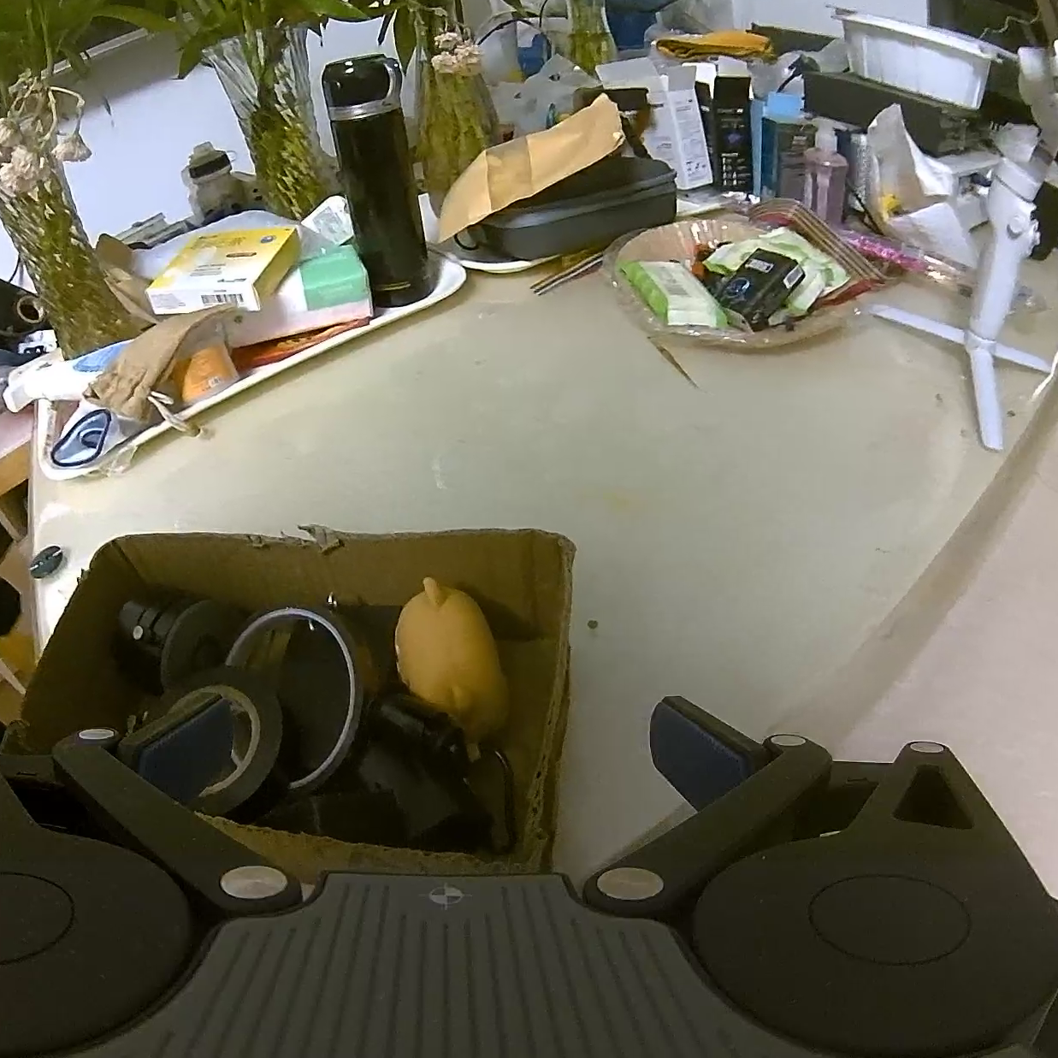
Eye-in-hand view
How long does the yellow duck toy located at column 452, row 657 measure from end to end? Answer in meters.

close to 0.062 m

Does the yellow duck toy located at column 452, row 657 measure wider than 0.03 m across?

yes

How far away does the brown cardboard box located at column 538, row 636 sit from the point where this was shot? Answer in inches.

11.6 in from the camera.

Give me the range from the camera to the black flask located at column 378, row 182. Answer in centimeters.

The black flask located at column 378, row 182 sits about 49.4 cm away.

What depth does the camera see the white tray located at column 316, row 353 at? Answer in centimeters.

About 51.7 cm from the camera.

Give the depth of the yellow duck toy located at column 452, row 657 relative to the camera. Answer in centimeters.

25.1 cm or so.

